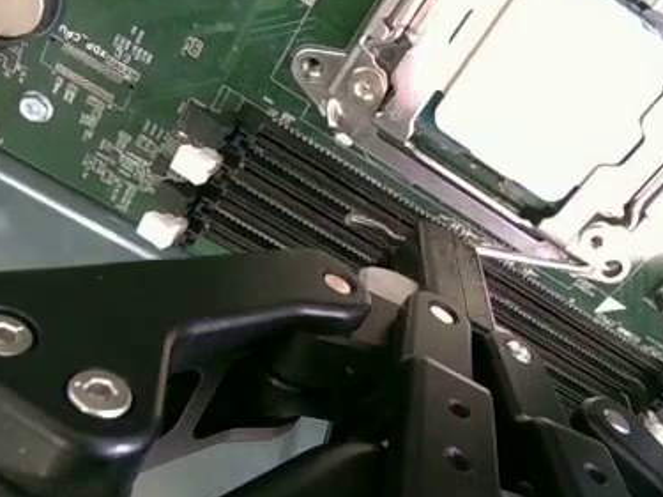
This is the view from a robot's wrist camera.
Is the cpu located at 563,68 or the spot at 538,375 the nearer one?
spot at 538,375
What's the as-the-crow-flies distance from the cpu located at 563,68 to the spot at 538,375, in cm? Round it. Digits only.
7
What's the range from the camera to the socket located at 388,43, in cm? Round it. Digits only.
16
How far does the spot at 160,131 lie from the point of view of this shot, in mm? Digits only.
181
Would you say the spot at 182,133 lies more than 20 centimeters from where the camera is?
No
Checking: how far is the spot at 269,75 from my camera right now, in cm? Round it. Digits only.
17
